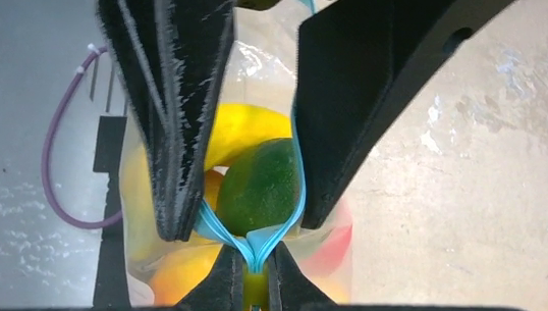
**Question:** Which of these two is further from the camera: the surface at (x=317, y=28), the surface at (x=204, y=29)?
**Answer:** the surface at (x=317, y=28)

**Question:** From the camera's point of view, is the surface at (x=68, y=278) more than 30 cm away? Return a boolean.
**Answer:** true

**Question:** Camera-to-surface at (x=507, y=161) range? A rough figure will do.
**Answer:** 52 cm

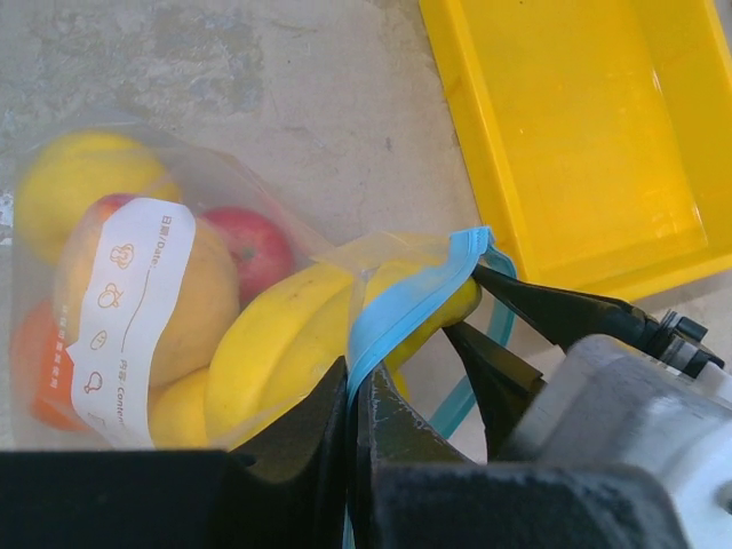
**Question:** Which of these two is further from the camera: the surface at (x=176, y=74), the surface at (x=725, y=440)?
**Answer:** the surface at (x=176, y=74)

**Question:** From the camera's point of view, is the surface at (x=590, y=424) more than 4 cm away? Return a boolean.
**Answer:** true

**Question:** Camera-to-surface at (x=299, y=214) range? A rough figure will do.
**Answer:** 35 cm

